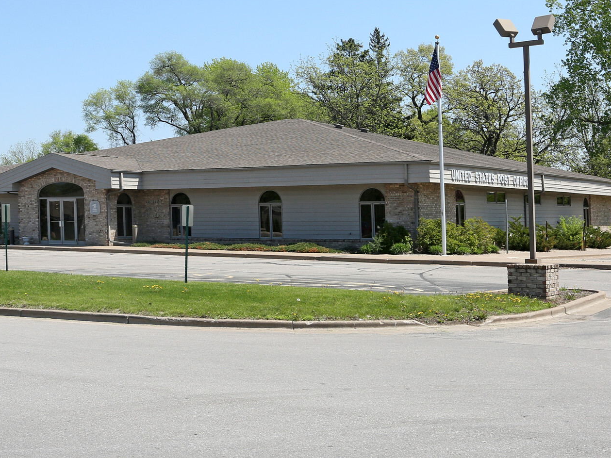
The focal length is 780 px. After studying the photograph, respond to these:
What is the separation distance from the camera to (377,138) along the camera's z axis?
4086 cm

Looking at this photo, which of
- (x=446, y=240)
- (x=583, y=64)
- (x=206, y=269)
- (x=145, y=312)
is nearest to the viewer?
(x=145, y=312)

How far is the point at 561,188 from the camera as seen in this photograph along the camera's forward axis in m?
40.1

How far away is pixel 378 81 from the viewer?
63622mm

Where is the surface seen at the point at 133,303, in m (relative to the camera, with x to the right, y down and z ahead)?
(-3.18, 1.37, 14.43)

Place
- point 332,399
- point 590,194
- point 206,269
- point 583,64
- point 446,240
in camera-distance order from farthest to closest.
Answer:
point 583,64, point 590,194, point 446,240, point 206,269, point 332,399

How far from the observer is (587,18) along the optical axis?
52719mm

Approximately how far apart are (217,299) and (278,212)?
20485 mm

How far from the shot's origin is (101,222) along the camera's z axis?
121ft

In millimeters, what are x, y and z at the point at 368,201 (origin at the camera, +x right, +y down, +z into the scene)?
(2657, -1184, 33206)

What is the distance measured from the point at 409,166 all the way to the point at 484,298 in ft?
51.6

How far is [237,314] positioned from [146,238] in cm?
2590

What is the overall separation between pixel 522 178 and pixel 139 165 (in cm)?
1867

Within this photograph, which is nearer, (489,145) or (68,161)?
(68,161)

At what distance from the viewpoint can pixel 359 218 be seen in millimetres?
33473

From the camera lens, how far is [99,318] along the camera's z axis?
44.8 feet

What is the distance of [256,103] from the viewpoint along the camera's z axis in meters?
72.2

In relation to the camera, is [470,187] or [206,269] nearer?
[206,269]

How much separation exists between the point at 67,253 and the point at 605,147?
4362cm

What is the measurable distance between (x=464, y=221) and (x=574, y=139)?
40.9m

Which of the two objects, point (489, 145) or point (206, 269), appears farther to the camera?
point (489, 145)

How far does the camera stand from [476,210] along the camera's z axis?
35518mm

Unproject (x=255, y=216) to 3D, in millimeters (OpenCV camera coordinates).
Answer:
(-2293, -594, 35913)
